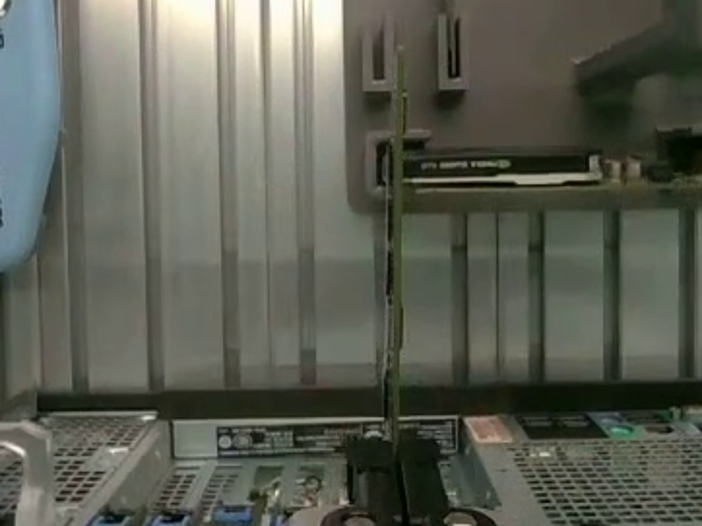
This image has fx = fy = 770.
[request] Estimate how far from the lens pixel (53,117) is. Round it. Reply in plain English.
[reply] It's about 0.35 metres away.
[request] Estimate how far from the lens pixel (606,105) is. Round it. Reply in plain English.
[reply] It's about 0.38 metres away.
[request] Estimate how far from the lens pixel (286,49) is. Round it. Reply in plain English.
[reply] It's about 0.39 metres away.
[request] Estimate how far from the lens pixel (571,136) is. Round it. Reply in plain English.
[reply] It's about 0.38 metres away.
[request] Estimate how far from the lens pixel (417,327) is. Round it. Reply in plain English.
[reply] It's about 0.40 metres away.
